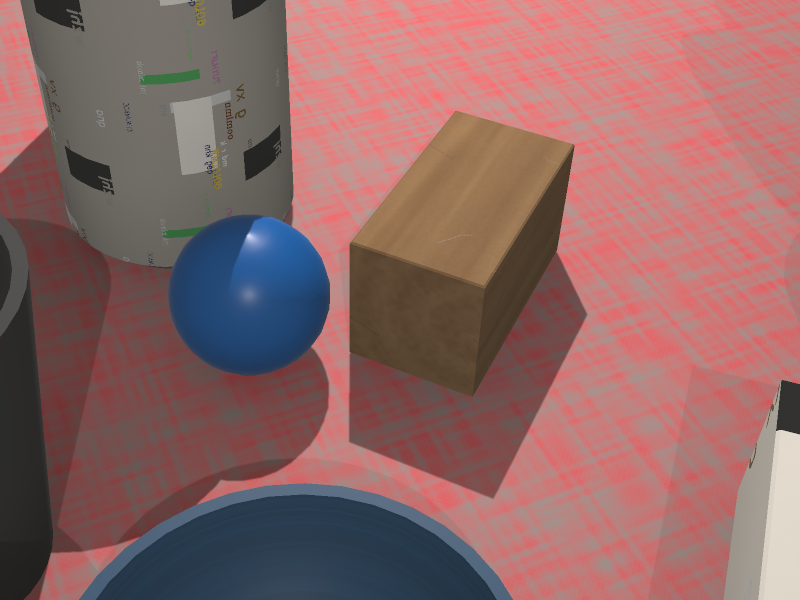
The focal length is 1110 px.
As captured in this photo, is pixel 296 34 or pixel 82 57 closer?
pixel 82 57

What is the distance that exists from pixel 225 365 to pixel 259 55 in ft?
0.27

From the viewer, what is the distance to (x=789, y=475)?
229 millimetres

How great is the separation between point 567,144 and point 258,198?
91 millimetres

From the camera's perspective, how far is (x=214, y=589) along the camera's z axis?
0.24 metres

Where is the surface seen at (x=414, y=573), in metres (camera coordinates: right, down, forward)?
(0.003, 0.059, 0.237)

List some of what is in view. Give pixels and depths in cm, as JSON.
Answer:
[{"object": "block", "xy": [457, 250], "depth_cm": 28.2}]

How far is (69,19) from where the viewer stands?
10.81 inches

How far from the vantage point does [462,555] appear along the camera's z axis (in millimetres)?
228

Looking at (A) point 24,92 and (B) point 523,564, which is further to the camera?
(A) point 24,92

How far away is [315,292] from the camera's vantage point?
285 mm

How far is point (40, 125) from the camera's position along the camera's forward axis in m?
0.39

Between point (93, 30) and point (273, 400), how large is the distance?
0.10 metres

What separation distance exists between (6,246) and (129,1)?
82 millimetres

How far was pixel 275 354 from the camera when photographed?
0.928ft

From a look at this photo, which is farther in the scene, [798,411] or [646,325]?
[646,325]

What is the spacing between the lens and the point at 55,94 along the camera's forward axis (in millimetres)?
297

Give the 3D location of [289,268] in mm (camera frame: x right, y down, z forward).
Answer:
(-28, -8, 279)
